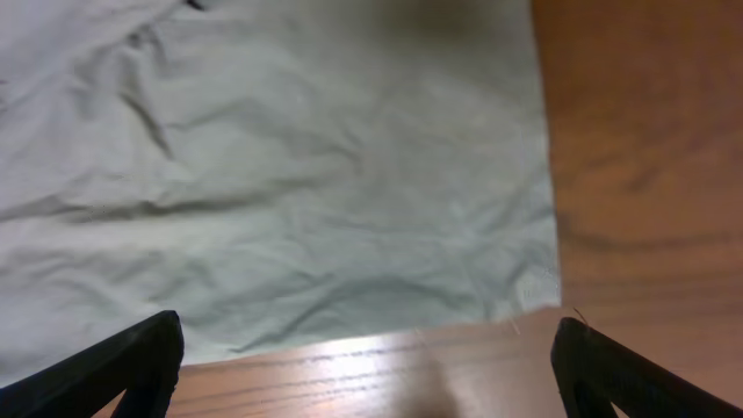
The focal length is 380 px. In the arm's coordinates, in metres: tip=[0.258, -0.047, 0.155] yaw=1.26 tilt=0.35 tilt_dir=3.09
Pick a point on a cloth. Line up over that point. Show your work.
Cloth: pixel (274, 170)
Going straight down, the gripper lands at: (392, 234)
Gap right in the picture ≈ -0.083 m
Gap up in the picture ≈ 0.045 m
Picture right, in the arm's axes = (cos(yaw), sin(yaw)) = (cos(1.26), sin(1.26)) = (0.306, 0.952)
Picture up, in the arm's axes = (-sin(yaw), cos(yaw)) = (-0.952, 0.306)
Move = gap right * picture right + gap up * picture up = -0.083 * (0.306, 0.952) + 0.045 * (-0.952, 0.306) = (-0.068, -0.065) m
Goal = tip + move = (0.258, -0.047) + (-0.068, -0.065) = (0.190, -0.112) m
Distance to move = sqrt((-0.068)^2 + (-0.065)^2) = 0.094 m
Lined up before the move (within 0.02 m)? 0.094 >= 0.02, so no
